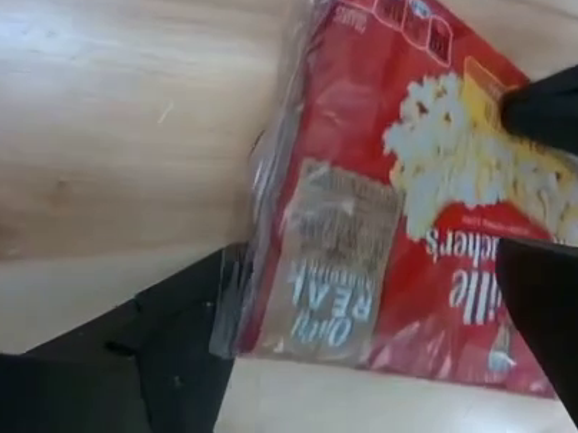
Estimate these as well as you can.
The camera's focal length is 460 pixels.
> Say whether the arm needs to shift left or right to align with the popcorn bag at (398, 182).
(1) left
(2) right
2
